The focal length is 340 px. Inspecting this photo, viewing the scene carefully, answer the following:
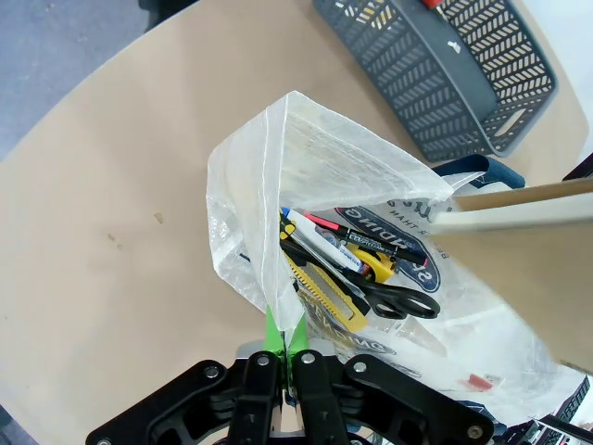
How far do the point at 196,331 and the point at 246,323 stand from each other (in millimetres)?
57

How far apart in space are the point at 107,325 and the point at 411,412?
35.8cm

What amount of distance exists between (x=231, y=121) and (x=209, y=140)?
1.25 inches

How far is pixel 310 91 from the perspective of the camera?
0.380 metres

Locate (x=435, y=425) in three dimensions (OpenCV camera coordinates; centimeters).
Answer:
(3.6, 5.2, 7.2)

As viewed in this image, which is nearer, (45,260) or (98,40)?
(45,260)

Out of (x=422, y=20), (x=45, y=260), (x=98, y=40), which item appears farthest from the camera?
(x=98, y=40)

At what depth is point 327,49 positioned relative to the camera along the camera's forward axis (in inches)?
15.07

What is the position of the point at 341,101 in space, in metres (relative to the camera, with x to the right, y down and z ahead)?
(0.056, -0.154, 0.389)

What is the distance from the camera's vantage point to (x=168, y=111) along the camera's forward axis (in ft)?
1.119

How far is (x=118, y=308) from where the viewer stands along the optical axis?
1.096 feet

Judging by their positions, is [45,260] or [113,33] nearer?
[45,260]

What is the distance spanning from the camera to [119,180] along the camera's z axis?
0.331 metres

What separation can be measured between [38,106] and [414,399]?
1.536 metres

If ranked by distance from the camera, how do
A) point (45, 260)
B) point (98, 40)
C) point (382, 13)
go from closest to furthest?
point (382, 13)
point (45, 260)
point (98, 40)

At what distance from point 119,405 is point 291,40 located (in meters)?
0.500

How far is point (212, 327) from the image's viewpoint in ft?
1.184

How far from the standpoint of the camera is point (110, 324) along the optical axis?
0.332 metres

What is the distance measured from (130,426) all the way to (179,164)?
314 mm

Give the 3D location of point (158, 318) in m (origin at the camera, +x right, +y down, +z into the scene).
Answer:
(-0.153, 0.102, 0.346)

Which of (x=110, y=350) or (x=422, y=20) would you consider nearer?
(x=110, y=350)

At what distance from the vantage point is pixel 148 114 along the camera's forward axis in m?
0.336

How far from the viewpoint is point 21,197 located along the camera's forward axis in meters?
0.300
